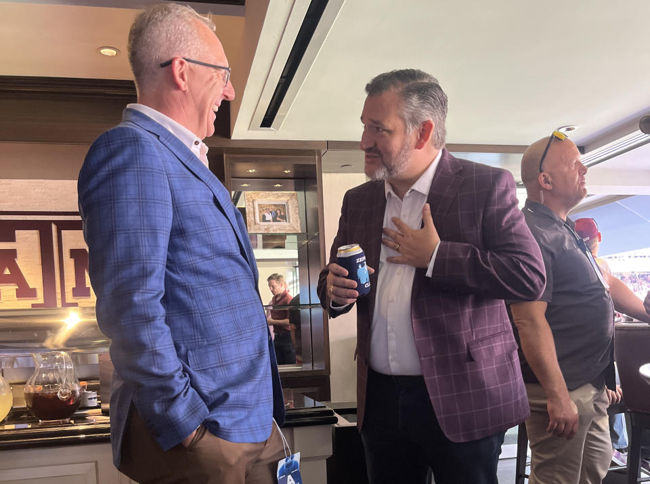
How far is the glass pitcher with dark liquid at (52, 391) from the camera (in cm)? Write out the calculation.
Endpoints: (52, 351), (52, 422)
Physical size ≈ 20.8 cm
Apparent size = 422 − 351 = 71 px
Focal length ≈ 530 px
Depth = focal length × physical size / apparent size = 530 × 20.8 / 71 = 155.3 cm
